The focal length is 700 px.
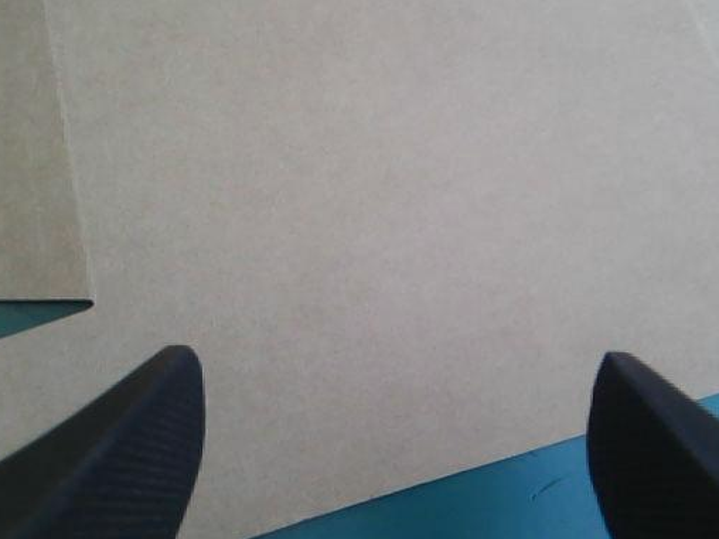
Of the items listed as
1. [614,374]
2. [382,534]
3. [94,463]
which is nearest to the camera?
[94,463]

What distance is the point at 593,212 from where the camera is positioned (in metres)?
0.277

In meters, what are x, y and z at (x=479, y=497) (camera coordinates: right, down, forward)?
(0.044, 0.083, 0.263)

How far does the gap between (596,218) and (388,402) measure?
11.0cm

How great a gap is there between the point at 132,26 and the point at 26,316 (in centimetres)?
13.3

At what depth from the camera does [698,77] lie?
28.4cm

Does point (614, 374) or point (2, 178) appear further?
point (2, 178)

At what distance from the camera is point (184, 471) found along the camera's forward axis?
4.59 inches

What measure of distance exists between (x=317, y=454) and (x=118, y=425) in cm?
18.4

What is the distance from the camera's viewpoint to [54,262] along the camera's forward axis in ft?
0.964

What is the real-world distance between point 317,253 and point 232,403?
0.066 metres

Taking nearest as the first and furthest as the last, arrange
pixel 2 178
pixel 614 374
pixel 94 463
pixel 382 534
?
pixel 94 463, pixel 614 374, pixel 382 534, pixel 2 178

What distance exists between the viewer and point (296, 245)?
11.26 inches

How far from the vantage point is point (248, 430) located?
0.900 ft

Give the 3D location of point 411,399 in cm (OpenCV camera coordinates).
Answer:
(2.0, 4.9, 27.1)

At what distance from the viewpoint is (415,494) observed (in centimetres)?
26.5

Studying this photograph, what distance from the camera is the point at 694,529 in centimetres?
8.7

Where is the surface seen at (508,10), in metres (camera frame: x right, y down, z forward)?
(0.065, -0.114, 0.298)

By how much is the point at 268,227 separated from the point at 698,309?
0.172 meters

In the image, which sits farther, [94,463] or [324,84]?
[324,84]

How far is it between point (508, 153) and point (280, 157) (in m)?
0.096

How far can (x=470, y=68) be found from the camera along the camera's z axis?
29.4 centimetres

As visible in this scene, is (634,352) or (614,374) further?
(634,352)
